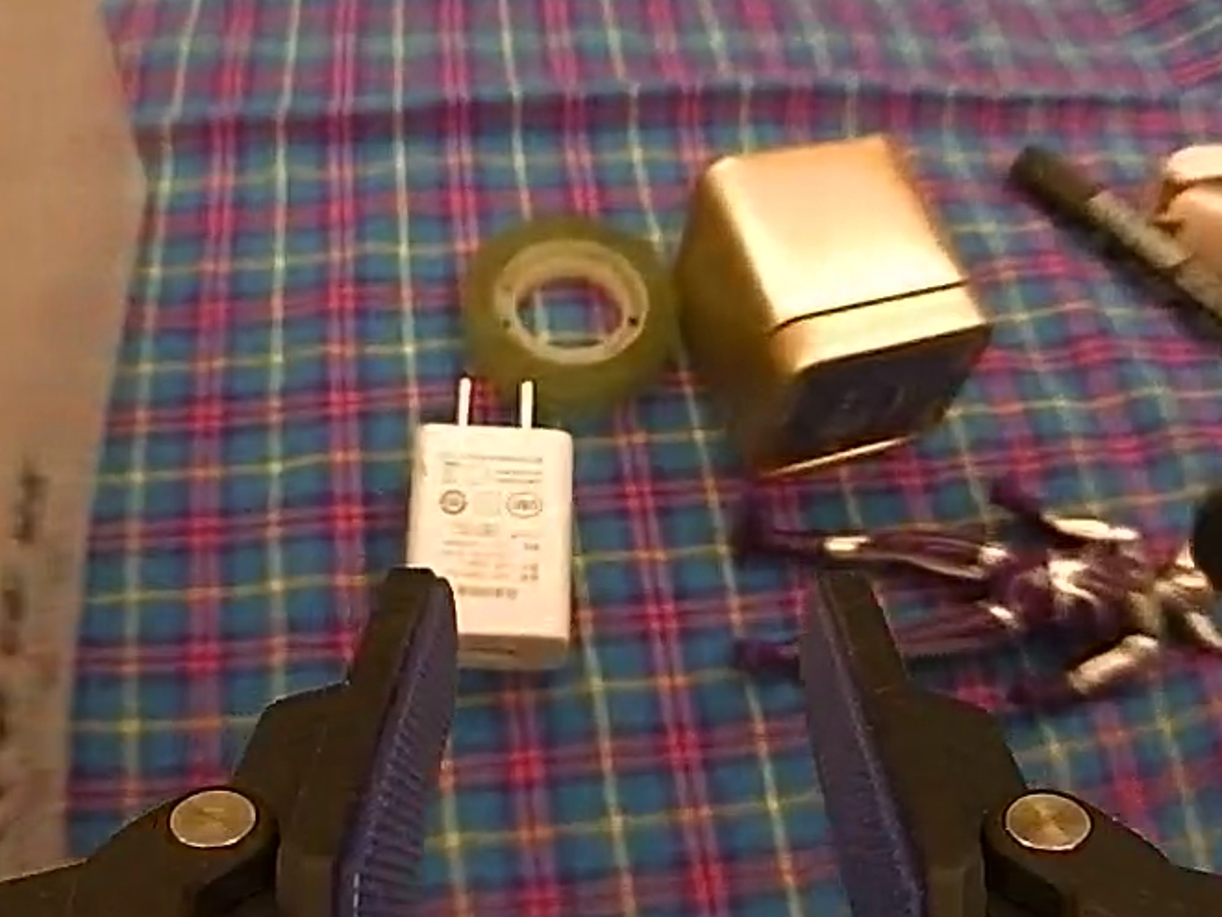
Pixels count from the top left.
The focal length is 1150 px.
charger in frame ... Yes.
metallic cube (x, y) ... (x=824, y=286)
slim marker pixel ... (x=1158, y=267)
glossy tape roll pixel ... (x=574, y=304)
